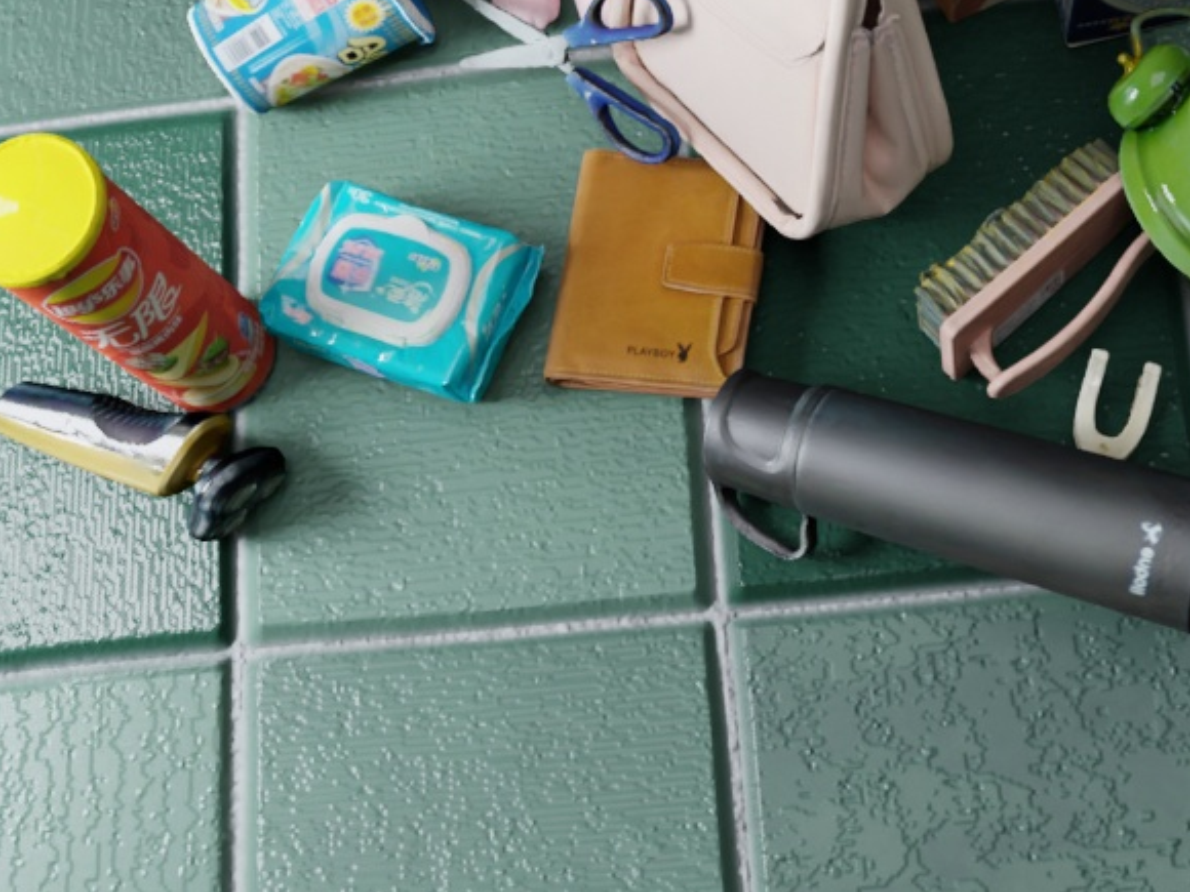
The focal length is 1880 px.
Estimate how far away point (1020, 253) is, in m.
0.91
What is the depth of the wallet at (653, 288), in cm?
98.6
